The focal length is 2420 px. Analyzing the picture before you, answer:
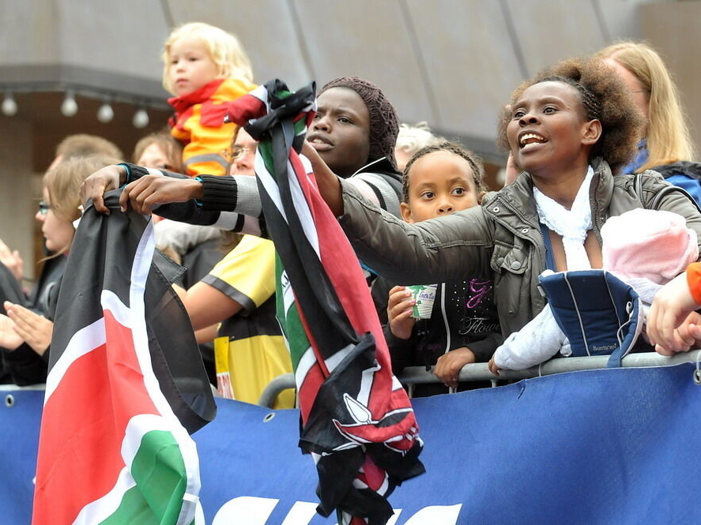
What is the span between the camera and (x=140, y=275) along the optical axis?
7153 millimetres

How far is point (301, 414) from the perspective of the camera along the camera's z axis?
6.25 metres

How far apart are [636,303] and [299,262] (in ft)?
2.89

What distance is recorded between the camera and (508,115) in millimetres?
8406

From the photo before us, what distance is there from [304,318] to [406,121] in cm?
1868

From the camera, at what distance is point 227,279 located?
9.25 metres

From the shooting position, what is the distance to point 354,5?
25.4 metres

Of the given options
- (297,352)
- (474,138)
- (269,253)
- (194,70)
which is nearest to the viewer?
(297,352)

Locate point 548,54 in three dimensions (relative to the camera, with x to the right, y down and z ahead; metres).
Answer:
(2.36, -2.50, 28.95)

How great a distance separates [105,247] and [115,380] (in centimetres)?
61

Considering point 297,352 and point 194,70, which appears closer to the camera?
point 297,352

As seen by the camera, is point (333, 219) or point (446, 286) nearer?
point (333, 219)

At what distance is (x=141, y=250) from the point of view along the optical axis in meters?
7.16

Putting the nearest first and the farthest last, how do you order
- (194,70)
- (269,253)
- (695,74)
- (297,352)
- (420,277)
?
(297,352) < (420,277) < (269,253) < (194,70) < (695,74)

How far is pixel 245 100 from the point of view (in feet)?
20.6

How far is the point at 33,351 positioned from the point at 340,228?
3576mm

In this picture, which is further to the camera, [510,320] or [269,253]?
[269,253]

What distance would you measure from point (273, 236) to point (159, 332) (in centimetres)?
95

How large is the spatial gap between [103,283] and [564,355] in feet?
4.50

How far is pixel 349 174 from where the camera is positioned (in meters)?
9.30

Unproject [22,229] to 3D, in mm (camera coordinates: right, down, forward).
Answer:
(-3227, -327, 23801)

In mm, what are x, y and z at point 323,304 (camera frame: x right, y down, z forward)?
(-68, 107, 6164)

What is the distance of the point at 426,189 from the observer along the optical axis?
8.79 metres
